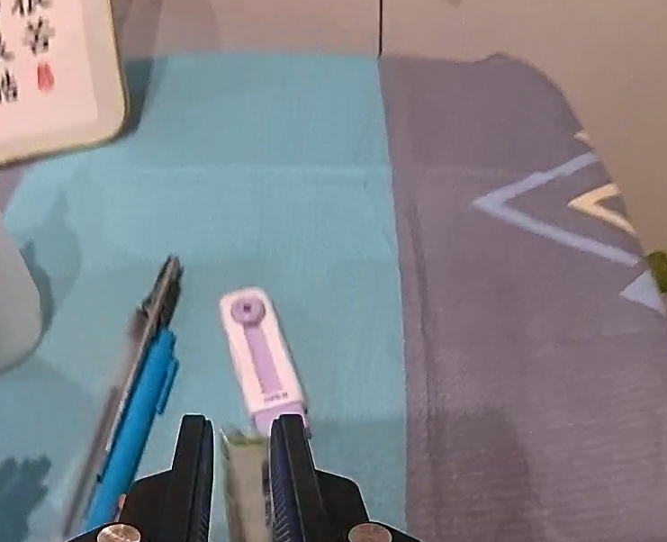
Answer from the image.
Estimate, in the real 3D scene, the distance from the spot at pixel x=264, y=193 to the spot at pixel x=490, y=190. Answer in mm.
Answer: 141 millimetres
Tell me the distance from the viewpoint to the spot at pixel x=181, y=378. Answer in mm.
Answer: 239 millimetres
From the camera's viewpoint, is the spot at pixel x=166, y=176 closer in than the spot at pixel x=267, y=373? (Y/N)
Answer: N
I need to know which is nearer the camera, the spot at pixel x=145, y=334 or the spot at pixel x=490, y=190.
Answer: the spot at pixel x=145, y=334
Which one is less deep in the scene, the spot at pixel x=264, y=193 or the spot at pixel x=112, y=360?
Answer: the spot at pixel x=112, y=360
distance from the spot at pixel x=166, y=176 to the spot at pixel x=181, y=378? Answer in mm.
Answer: 158 millimetres
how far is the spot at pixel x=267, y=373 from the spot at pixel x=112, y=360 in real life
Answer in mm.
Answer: 79 millimetres
